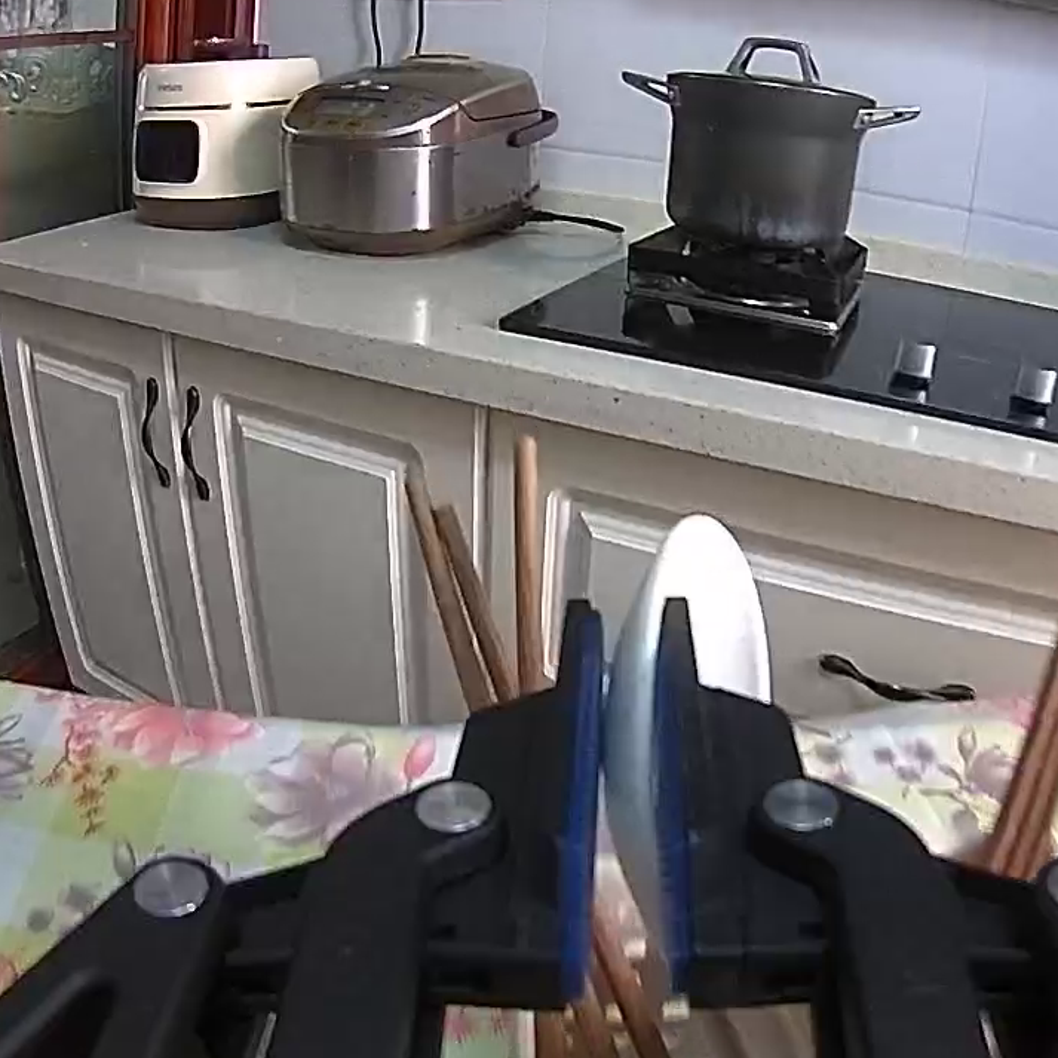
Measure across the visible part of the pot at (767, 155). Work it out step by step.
Real size ≈ 25.2 cm
Edges: (629, 71), (851, 198)
Apparent size = √((851 − 629)² + (198 − 71)²) = 256 px
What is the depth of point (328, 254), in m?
1.01
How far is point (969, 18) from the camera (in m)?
1.02
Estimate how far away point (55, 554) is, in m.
1.11
